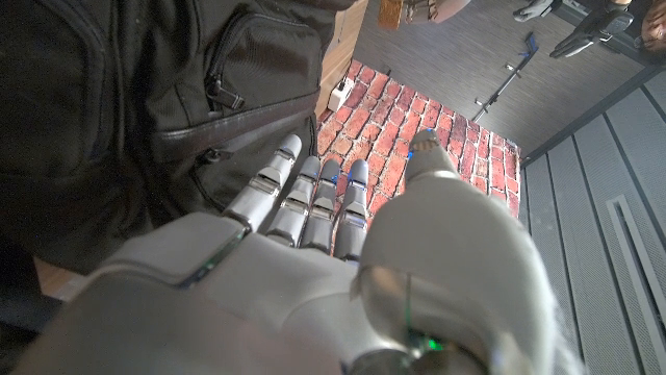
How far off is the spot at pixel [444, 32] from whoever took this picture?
Around 1.73 m

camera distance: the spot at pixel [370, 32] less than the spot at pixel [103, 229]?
Nope

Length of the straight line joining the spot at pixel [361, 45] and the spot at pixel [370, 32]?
Around 0.11 m

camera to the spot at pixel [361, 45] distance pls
Around 1.95 m

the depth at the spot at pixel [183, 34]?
Around 0.13 m

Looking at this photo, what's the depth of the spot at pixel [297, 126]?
Around 0.34 m

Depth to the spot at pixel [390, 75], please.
Around 2.04 m

